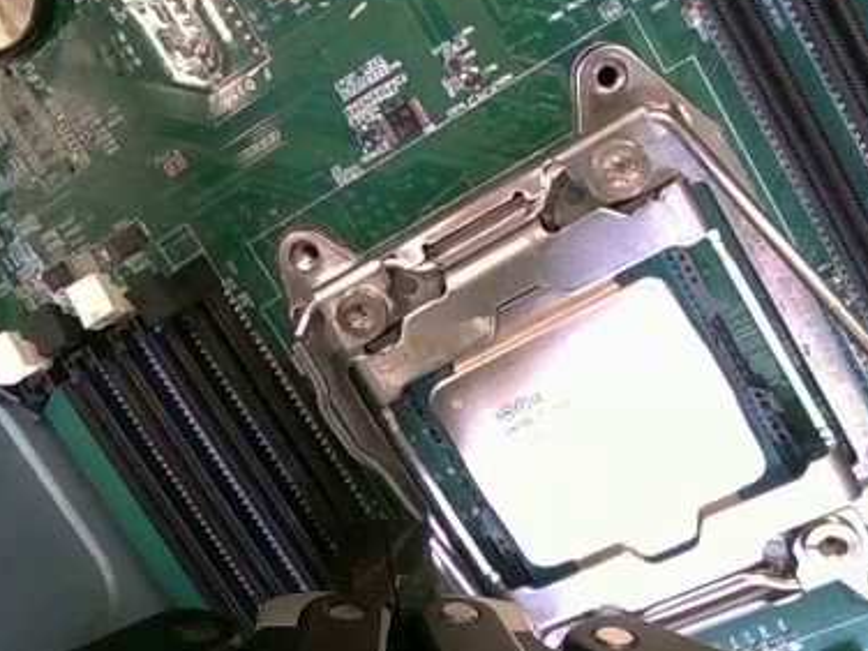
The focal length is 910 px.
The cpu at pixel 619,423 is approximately 1.7 inches in width.
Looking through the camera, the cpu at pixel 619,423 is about 5.7 inches away.
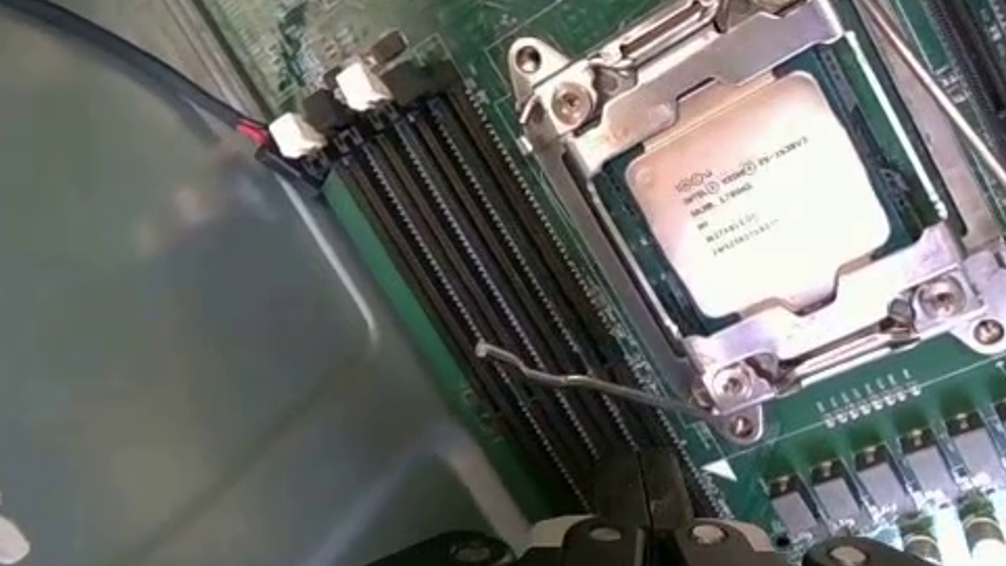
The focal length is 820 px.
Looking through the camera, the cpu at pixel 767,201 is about 6.5 inches away.
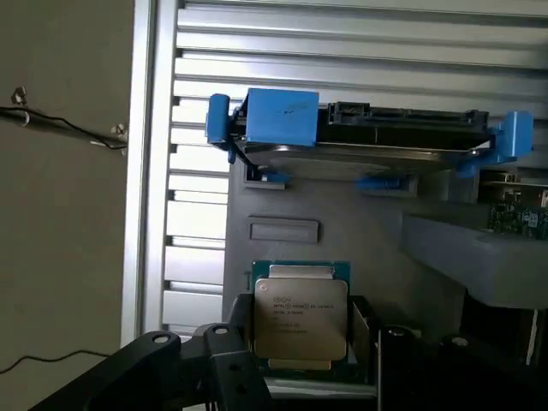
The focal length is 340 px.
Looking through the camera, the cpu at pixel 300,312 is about 5.4 inches away.
